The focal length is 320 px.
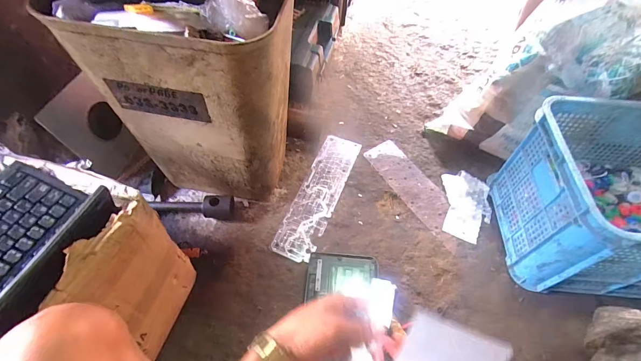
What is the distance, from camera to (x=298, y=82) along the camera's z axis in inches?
38.63

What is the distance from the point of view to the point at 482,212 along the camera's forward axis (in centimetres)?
91.1

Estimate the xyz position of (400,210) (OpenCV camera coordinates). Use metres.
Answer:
(0.224, 0.085, 0.904)

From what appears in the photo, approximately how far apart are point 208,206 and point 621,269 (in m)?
0.91

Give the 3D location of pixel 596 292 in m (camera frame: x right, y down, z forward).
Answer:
(0.648, 0.262, 0.757)

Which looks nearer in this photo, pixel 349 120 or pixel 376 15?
pixel 349 120

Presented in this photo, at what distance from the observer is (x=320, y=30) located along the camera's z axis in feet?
3.56

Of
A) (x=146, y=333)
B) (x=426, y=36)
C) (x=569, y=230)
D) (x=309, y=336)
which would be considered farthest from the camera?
(x=426, y=36)

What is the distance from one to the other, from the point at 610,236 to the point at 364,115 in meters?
0.69

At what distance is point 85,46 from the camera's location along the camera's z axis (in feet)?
1.57

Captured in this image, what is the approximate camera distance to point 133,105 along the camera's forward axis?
590mm

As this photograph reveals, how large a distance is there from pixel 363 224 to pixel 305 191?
18.6 centimetres

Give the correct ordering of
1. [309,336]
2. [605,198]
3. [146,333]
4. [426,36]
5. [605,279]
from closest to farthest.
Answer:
1. [309,336]
2. [146,333]
3. [605,279]
4. [605,198]
5. [426,36]

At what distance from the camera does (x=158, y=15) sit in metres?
0.44

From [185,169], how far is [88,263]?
389 millimetres

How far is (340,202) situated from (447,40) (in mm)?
886

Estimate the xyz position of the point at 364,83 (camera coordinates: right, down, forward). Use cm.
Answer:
(15.6, -34.2, 114.3)

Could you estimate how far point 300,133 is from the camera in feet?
3.27

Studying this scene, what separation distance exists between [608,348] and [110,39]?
1062mm

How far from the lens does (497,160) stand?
3.133 ft

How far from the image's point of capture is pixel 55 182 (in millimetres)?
492

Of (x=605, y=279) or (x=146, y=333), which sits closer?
(x=146, y=333)

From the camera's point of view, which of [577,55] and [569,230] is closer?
[569,230]
